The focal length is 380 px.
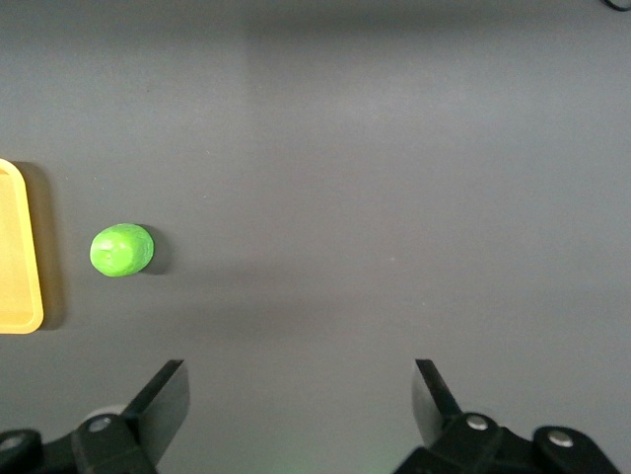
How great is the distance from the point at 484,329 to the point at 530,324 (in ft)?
0.235

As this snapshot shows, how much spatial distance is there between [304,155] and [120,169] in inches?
10.65

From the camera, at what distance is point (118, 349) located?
615mm

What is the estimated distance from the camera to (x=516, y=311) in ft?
1.916

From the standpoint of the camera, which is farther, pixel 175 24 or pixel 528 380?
pixel 528 380

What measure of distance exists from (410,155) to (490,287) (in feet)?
0.773

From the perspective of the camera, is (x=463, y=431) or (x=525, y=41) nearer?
(x=463, y=431)

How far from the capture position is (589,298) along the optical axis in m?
0.577

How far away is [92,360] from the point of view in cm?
62.1

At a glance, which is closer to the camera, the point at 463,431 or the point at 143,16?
the point at 463,431

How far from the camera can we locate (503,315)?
586 mm

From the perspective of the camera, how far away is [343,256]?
1.882 ft

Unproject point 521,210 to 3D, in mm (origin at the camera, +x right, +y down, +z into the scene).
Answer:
(296, -40, 553)

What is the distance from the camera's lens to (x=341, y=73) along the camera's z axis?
52.2cm

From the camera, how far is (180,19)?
0.514 metres

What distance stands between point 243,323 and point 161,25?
0.443 meters

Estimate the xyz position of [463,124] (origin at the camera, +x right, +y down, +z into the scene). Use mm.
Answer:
(204, -159, 531)

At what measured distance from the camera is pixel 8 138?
1.812 ft

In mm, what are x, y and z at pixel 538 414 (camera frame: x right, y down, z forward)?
(361, 287, 618)

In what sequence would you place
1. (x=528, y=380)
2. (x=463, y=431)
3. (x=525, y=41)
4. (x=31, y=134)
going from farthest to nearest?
1. (x=528, y=380)
2. (x=31, y=134)
3. (x=525, y=41)
4. (x=463, y=431)

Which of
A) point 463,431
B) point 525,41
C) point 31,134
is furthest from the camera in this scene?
point 31,134

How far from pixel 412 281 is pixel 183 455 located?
0.492 m

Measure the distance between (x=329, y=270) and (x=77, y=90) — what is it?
44.4 centimetres
